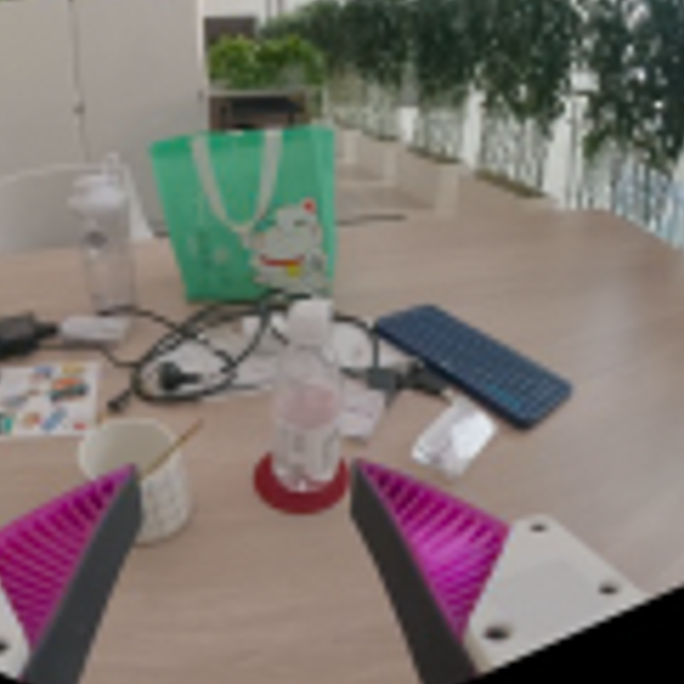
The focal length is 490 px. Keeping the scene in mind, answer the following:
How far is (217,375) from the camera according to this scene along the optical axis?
22.65 inches

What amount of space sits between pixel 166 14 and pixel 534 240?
2375 millimetres

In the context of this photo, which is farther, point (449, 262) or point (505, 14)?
point (505, 14)

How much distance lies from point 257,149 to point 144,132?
7.568 feet

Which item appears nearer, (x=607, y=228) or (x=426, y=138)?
(x=607, y=228)

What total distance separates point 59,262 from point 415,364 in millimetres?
731

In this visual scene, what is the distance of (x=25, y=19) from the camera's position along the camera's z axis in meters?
1.88

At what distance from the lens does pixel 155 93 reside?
2.40 m

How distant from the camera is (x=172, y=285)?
2.626 feet

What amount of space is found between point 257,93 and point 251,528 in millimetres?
2764

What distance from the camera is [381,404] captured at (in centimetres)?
54.7

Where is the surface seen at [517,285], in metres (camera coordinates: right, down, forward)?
(0.325, -0.094, 0.865)

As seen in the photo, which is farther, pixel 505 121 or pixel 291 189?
pixel 505 121

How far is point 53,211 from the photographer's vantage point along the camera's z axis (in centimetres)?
97.1

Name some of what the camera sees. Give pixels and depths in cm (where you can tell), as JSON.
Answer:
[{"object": "clear bottle", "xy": [308, 404]}, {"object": "table", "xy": [602, 358], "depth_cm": 64.9}]

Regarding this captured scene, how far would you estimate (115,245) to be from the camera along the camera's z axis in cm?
63.2

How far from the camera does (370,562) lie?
0.37 metres

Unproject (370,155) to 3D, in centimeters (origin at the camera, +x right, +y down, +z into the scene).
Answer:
(27.9, -155.3, 397.1)
